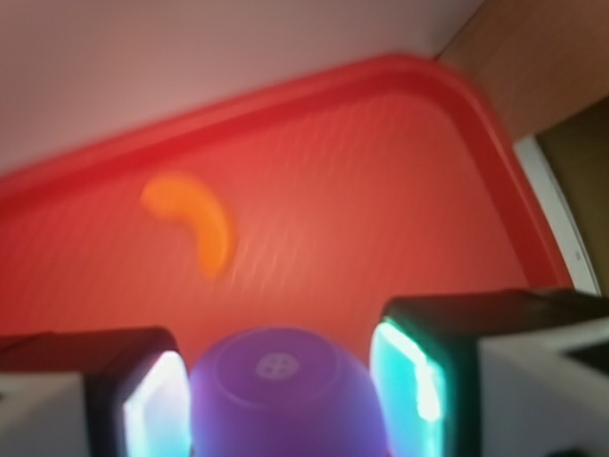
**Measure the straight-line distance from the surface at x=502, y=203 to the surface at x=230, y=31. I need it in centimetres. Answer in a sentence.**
Measured point to point, the surface at x=502, y=203 and the surface at x=230, y=31 are 17.7 cm apart.

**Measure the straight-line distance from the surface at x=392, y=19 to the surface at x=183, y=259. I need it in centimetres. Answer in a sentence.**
Measured point to point, the surface at x=392, y=19 and the surface at x=183, y=259 are 16.4 cm apart.

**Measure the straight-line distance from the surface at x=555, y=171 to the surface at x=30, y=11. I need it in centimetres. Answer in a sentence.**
Measured point to point, the surface at x=555, y=171 and the surface at x=30, y=11 are 28.9 cm apart.

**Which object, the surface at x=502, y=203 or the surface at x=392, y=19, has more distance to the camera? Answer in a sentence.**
In terms of distance to the camera, between the surface at x=502, y=203 and the surface at x=392, y=19 the larger belongs to the surface at x=502, y=203.

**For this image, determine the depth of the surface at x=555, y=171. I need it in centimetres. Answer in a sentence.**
The range from the camera to the surface at x=555, y=171 is 22.7 cm.

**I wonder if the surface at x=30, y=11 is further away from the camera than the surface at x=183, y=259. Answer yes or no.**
no

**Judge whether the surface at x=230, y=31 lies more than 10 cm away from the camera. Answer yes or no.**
yes

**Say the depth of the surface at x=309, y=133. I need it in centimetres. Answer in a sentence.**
The camera sees the surface at x=309, y=133 at a depth of 19.8 cm.

